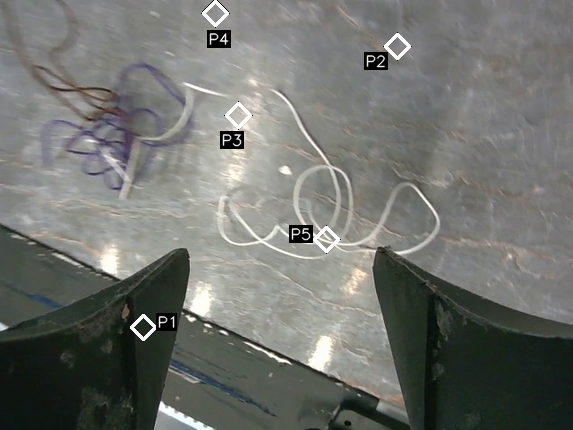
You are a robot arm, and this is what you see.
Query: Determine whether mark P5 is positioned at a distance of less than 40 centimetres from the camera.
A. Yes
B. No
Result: A
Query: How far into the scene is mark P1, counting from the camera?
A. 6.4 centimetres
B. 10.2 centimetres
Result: B
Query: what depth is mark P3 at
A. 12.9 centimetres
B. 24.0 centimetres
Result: B
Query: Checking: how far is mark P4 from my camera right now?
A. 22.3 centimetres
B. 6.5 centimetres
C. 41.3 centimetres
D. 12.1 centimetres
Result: A
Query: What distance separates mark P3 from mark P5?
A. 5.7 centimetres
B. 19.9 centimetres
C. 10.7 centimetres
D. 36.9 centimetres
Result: C
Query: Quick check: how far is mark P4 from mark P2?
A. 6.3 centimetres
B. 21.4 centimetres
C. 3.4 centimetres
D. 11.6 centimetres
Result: D
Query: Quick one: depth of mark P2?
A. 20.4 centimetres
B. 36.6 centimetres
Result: A
